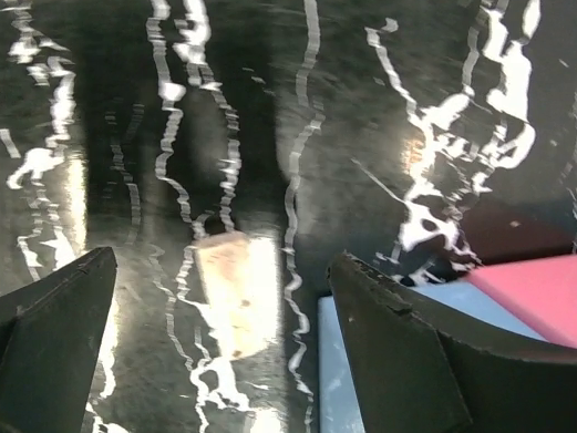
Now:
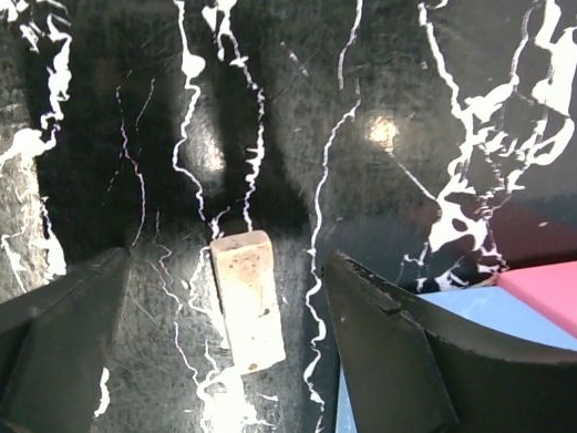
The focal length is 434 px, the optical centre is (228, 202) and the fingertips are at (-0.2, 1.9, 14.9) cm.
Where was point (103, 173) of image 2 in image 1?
[100, 183]
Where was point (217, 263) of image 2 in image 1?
[199, 259]
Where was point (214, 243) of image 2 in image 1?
[195, 241]
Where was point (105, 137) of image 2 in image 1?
[101, 154]
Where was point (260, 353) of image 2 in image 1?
[243, 341]
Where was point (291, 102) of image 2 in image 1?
[259, 119]
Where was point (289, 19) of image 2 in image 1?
[253, 49]
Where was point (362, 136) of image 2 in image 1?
[328, 147]
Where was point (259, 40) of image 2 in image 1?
[227, 68]
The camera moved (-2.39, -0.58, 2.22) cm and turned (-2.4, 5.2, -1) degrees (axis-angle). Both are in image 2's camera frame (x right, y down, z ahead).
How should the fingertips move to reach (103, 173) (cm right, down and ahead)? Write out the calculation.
Match in image 1: (100, 183)
Lens distortion: small
Without the rotation = (100, 183) rotated by (2.4, -5.2, 1) degrees = (56, 161)
Shift in x = 56 − 103 = -47 px
Pixels from centre = 56 − 228 = -172 px
Depth = (focal length × move right − pixels from centre × move ahead) ÷ shift = (434 × (-2.39) − (-172) × 2.22) ÷ (-47) = (-1037.26 − (-381.84)) ÷ (-47) = -655.42 ÷ (-47) = 13.9 cm
Right of the camera = (x − centre x) × depth ÷ focal length = (103 − 228) × 13.9 ÷ 434 = -4.0 cm
Down from the camera = (y − centre y) × depth ÷ focal length = (173 − 202) × 13.9 ÷ 434 = -0.9 cm
From the fingertips = (right, down, depth) − fingertips = (-4.0, -0.9, 13.9) − (-0.2, 1.9, 14.9) = (-3.8, -2.8, -1.0) cm
Is that point where the fingertips would close? no
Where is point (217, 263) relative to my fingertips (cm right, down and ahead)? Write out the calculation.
Match in image 1: (199, 259)
Lens distortion: small
Without the rotation = (199, 259) rotated by (2.4, -5.2, 1) degrees = (158, 240)
Shift in x = 158 − 217 = -59 px
Pixels from centre = 158 − 228 = -70 px
Depth = (focal length × move right − pixels from centre × move ahead) ÷ shift = (434 × (-2.39) − (-70) × 2.22) ÷ (-59) = (-1037.26 − (-155.4)) ÷ (-59) = -881.86 ÷ (-59) = 14.9 cm
Right of the camera = (x − centre x) × depth ÷ focal length = (217 − 228) × 14.9 ÷ 434 = -0.4 cm
Down from the camera = (y − centre y) × depth ÷ focal length = (263 − 202) × 14.9 ÷ 434 = 2.1 cm
From the fingertips = (right, down, depth) − fingertips = (-0.4, 2.1, 14.9) − (-0.2, 1.9, 14.9) = (-0.2, 0.2, 0.0) cm
Is that point where the fingertips would close? yes
